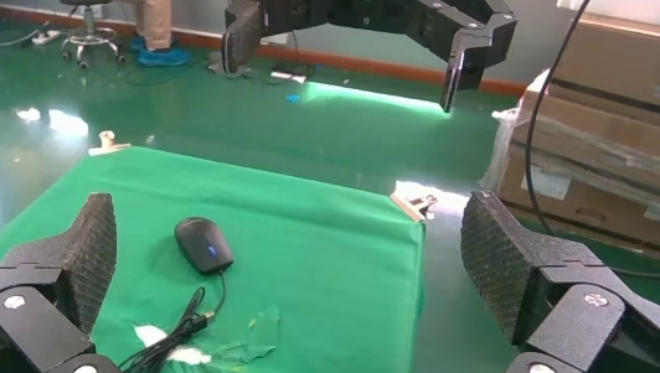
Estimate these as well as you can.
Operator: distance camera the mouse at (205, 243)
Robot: 0.69m.
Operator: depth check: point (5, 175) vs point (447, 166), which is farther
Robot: Point (447, 166).
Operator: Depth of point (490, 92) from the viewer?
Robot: Around 3.13m.
